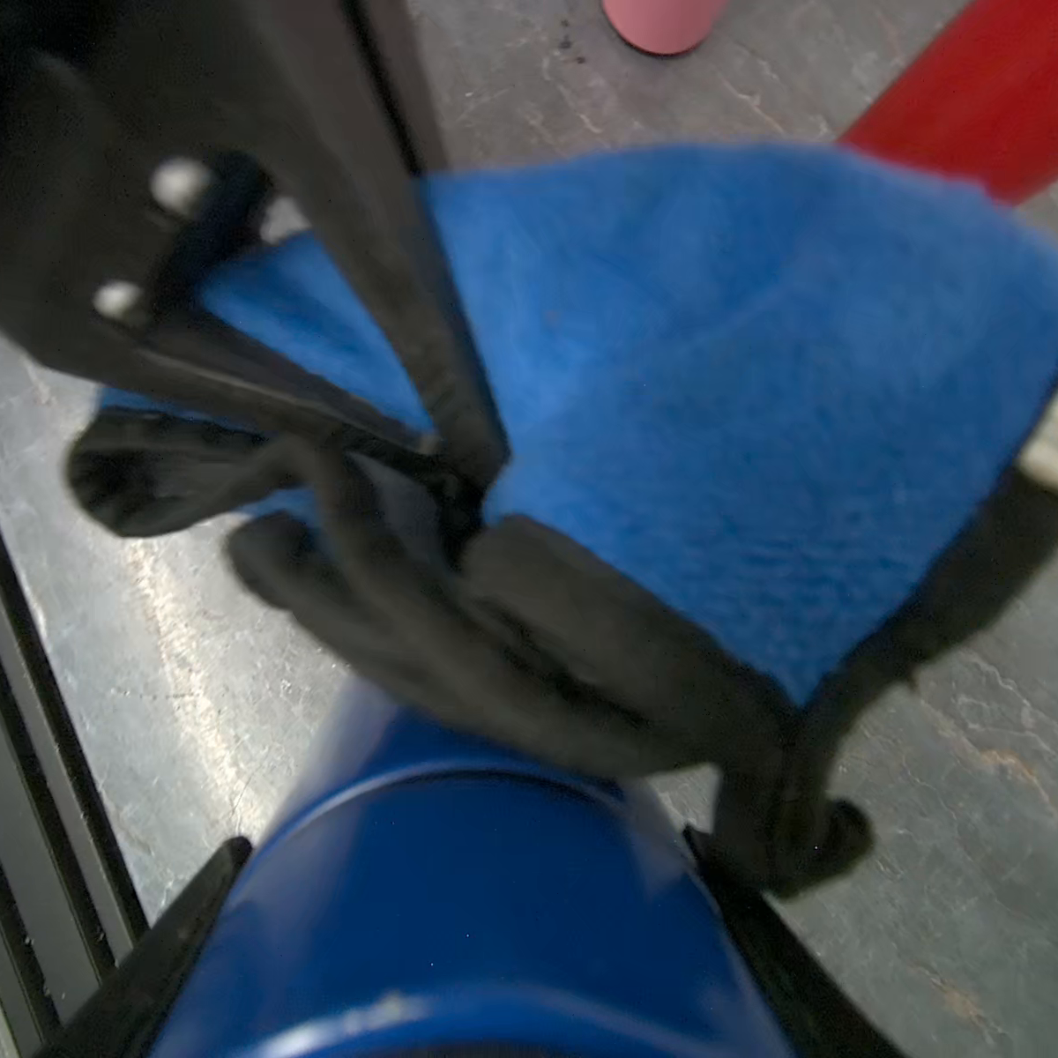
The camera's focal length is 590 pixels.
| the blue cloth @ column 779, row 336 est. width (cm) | 8.1 |
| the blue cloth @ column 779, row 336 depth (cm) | 6.8 |
